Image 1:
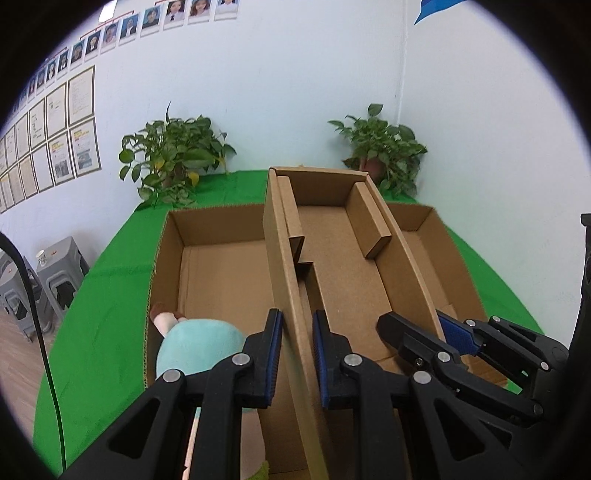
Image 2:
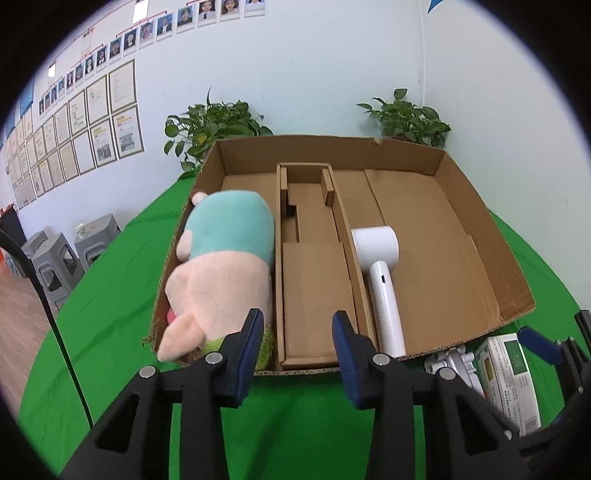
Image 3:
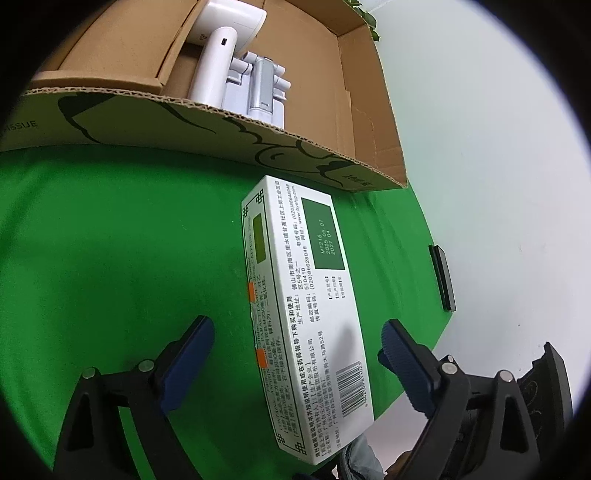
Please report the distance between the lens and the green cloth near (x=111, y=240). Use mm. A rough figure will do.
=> 94
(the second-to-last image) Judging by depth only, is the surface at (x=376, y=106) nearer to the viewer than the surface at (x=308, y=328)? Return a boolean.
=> False
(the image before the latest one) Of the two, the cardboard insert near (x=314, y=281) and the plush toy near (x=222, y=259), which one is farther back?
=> cardboard insert
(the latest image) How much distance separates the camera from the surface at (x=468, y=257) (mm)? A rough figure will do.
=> 469
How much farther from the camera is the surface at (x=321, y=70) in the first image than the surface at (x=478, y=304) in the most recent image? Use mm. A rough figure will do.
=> 394
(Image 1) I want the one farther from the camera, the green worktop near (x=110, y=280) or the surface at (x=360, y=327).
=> green worktop near (x=110, y=280)
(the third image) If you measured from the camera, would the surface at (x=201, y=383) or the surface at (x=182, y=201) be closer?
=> surface at (x=201, y=383)
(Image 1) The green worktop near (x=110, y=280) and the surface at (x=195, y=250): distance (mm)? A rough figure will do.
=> 287
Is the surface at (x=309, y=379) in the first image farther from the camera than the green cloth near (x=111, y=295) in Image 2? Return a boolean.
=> False
